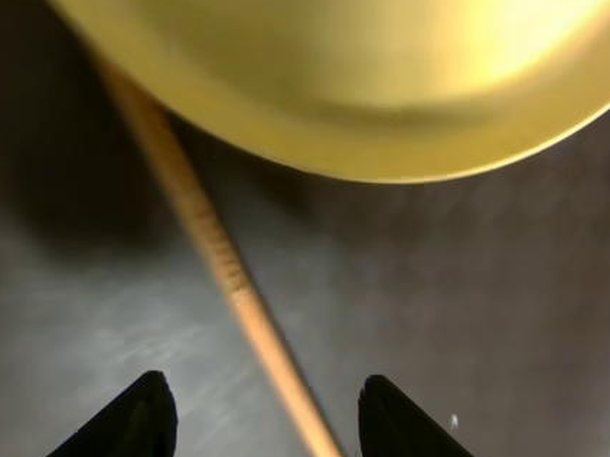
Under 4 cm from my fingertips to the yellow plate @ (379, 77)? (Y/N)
N
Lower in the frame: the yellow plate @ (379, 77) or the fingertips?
the fingertips
